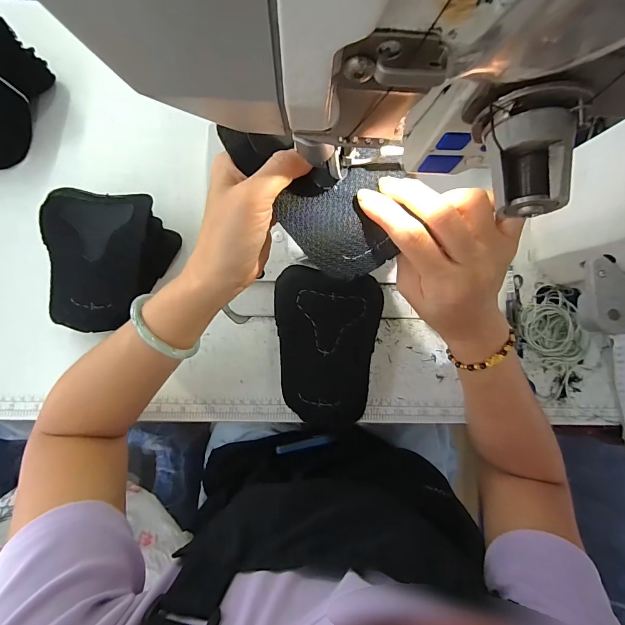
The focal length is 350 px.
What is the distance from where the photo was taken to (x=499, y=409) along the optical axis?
0.31 meters

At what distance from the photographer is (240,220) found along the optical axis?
0.22 metres

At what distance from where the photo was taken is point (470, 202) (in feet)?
0.66

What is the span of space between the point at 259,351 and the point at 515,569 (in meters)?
0.29

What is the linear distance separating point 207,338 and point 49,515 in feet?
0.67

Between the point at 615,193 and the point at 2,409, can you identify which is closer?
the point at 615,193

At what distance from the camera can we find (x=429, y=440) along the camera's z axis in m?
0.58

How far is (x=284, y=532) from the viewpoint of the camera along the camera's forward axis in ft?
0.85

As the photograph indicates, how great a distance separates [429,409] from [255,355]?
202mm

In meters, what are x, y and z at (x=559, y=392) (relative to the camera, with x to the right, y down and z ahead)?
(0.277, 0.090, 0.395)

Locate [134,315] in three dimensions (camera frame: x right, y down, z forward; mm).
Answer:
(-132, 3, 262)

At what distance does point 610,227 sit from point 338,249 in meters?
0.27

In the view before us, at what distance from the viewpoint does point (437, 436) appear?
591 mm

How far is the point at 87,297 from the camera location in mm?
361

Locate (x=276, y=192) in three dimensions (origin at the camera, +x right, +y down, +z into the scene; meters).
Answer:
(-0.022, -0.075, 0.221)

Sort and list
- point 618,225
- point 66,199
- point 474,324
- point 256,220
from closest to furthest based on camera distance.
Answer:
point 256,220, point 474,324, point 618,225, point 66,199

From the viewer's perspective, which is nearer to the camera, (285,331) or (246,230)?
(246,230)

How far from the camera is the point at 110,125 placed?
0.42 m

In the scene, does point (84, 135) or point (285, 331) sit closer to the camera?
point (285, 331)

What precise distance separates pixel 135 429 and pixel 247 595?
41.3 cm

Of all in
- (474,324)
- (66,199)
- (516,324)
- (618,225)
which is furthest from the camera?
(516,324)

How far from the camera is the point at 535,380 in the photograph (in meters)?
0.40

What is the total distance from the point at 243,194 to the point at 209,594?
0.779 ft
